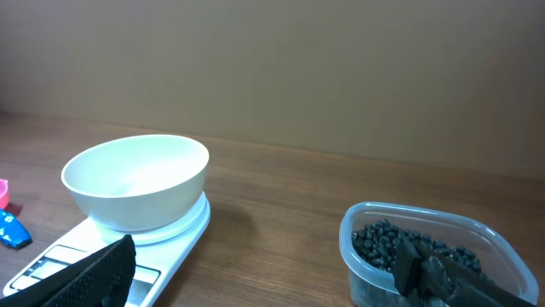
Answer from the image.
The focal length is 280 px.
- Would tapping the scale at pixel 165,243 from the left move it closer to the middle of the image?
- yes
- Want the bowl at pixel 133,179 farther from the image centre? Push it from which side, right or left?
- right
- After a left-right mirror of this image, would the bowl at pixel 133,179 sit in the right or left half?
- right
